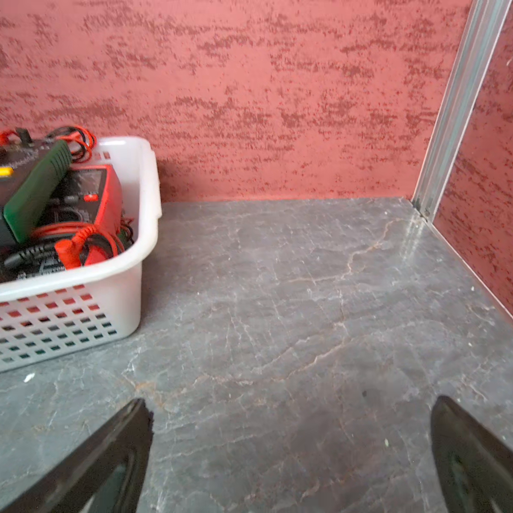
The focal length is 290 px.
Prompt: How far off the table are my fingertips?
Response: 0.131m

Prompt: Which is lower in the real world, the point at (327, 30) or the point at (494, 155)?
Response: The point at (494, 155)

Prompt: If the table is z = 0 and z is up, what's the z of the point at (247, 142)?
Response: 0.077m

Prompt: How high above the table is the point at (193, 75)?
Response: 0.163m

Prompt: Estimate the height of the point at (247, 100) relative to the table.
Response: 0.133m

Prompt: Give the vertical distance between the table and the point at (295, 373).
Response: 0.000m

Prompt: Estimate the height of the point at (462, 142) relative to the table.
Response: 0.089m

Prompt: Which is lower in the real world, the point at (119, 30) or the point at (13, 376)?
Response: The point at (13, 376)

